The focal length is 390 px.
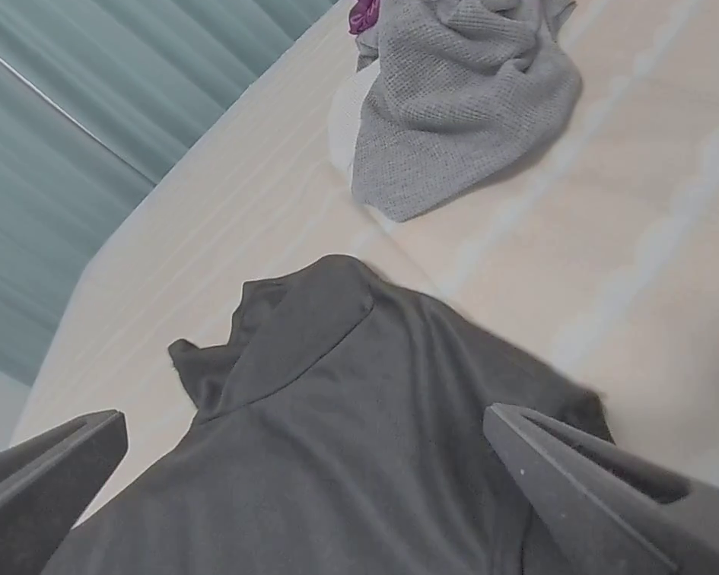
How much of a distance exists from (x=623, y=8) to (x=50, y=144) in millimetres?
1714

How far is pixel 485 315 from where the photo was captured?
0.648 ft

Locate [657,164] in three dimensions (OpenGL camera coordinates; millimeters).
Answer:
(152, 55, -170)

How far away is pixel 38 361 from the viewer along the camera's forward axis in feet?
5.978

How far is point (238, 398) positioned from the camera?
26.3cm

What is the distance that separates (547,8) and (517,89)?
13.5 centimetres

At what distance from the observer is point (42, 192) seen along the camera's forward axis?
4.168ft

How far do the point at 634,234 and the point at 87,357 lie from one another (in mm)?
750

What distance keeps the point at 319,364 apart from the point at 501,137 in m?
0.172

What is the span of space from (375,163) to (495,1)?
0.467 ft

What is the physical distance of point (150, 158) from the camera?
132.4 cm

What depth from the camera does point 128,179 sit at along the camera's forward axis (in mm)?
1353

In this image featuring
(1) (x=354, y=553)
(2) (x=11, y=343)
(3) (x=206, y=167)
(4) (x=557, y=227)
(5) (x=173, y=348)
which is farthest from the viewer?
(2) (x=11, y=343)

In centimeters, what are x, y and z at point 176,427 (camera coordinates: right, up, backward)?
(-14.9, -12.3, -30.6)

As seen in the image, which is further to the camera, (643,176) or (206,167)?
(206,167)

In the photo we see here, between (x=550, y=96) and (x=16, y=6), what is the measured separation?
1.630 metres

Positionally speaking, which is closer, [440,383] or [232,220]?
[440,383]

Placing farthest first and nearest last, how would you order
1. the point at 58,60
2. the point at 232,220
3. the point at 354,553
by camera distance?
the point at 58,60 → the point at 232,220 → the point at 354,553

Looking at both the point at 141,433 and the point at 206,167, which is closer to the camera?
the point at 141,433

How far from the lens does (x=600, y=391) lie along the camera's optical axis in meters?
0.147

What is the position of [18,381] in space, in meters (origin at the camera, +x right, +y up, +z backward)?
(-2.002, -0.656, -1.841)

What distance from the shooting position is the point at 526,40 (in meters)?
0.208

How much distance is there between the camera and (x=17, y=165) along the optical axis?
1167 mm
